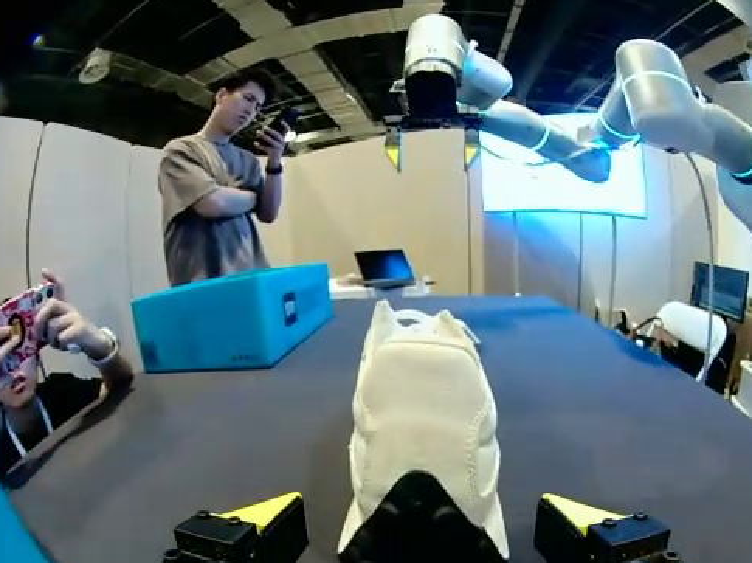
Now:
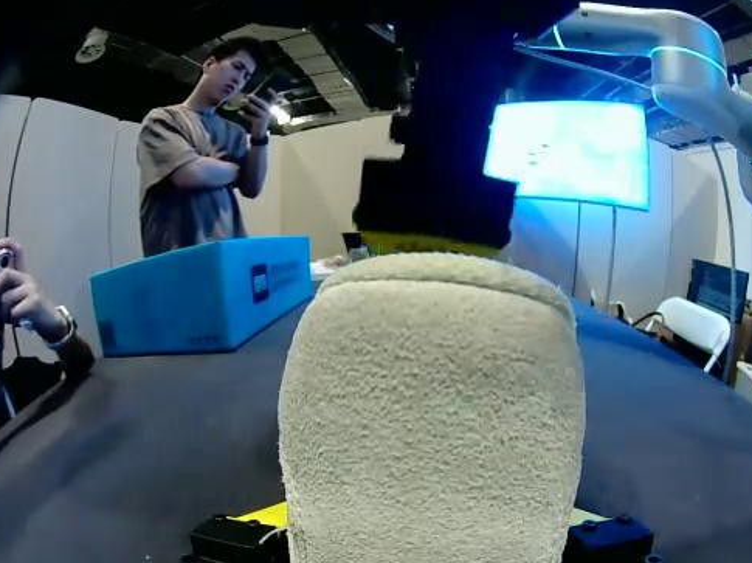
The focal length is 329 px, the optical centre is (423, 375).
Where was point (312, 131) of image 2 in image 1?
[320, 151]
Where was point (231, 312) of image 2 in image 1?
[268, 334]
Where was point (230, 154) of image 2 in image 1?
[246, 182]
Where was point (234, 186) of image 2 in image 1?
[252, 213]
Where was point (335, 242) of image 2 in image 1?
[347, 260]
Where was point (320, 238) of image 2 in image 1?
[333, 257]
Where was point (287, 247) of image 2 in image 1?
[310, 274]
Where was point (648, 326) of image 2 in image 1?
[649, 331]
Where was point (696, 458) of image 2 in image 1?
[653, 442]
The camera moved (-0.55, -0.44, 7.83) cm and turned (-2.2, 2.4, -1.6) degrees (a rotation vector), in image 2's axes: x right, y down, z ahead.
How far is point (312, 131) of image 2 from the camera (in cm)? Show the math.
Same point in image 1: (320, 151)
Lens distortion: too large to triangulate
Depth ≈ 201.5 cm
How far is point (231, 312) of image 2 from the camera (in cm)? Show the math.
Same point in image 1: (268, 334)
Lens distortion: too large to triangulate
Depth ≈ 35.7 cm
